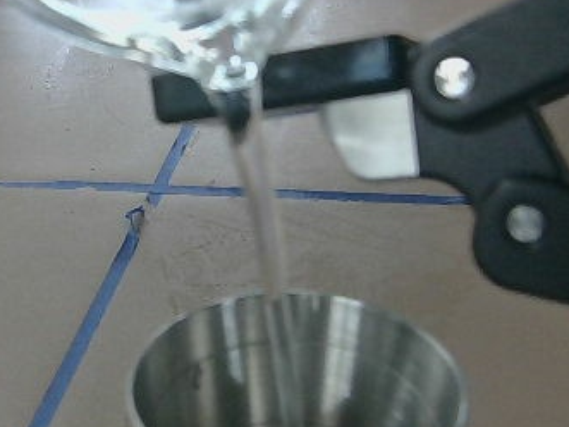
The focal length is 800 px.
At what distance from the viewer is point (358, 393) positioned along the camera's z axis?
0.693ft

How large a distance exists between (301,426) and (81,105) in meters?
0.512

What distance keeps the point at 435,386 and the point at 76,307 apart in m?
0.312

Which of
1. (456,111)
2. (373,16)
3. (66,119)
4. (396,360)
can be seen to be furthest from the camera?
(373,16)

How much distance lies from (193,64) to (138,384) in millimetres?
94

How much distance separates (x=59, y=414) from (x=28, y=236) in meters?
0.163

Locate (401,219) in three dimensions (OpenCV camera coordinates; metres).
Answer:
(0.074, 0.004, 0.517)

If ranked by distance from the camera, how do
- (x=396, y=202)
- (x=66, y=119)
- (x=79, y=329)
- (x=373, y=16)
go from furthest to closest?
(x=373, y=16) > (x=66, y=119) > (x=396, y=202) > (x=79, y=329)

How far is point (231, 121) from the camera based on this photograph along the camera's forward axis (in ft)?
0.398

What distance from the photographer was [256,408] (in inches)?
8.49

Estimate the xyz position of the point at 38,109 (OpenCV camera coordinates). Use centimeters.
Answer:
(-21.2, -9.0, 67.7)

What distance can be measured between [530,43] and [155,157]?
1.693ft

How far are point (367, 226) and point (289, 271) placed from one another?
0.064 metres

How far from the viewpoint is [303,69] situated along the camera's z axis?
11.6cm

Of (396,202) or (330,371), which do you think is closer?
(330,371)

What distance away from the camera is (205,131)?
0.624 meters

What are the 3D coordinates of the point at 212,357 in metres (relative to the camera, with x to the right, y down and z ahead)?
(-0.019, 0.037, 0.206)

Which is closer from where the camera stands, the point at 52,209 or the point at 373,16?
the point at 52,209

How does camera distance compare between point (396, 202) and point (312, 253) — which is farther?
point (396, 202)

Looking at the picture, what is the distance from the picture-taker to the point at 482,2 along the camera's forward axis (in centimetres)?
80.8

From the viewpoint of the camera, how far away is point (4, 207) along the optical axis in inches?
21.81

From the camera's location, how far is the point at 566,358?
1.355ft

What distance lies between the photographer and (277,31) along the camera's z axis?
4.61 inches
